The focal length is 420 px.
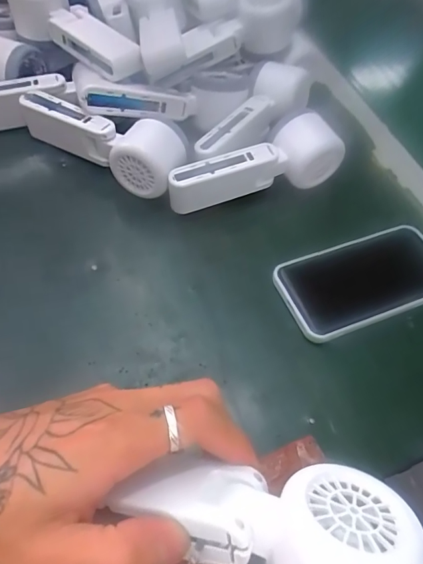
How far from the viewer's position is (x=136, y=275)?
343mm

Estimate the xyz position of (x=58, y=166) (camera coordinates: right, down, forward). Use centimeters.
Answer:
(-14.8, -11.1, 40.8)

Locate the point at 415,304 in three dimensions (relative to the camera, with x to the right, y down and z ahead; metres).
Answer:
(0.162, 0.018, 0.337)

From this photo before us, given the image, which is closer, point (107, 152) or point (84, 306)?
point (84, 306)

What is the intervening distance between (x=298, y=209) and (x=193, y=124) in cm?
13.5

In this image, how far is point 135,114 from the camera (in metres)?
0.393

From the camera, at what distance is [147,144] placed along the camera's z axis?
0.350 metres

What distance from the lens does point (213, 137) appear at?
386 mm

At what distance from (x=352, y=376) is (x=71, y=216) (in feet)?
0.881

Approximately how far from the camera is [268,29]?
16.96 inches

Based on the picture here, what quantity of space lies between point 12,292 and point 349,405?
0.262m

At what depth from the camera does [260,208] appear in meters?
0.399

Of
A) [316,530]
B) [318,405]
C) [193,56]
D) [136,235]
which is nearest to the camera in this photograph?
[316,530]

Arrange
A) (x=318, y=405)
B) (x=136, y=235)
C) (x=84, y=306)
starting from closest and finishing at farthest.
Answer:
(x=318, y=405)
(x=84, y=306)
(x=136, y=235)

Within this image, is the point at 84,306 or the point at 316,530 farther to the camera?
the point at 84,306

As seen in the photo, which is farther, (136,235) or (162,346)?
(136,235)

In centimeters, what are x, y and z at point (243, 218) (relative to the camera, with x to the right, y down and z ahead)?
(2.9, -5.9, 39.2)

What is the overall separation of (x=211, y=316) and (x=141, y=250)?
0.272ft

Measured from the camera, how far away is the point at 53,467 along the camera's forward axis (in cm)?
17.5

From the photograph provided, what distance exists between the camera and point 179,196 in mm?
371

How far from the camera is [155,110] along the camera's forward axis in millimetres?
398

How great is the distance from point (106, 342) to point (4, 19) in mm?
348

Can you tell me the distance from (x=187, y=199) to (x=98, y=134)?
9.6 cm
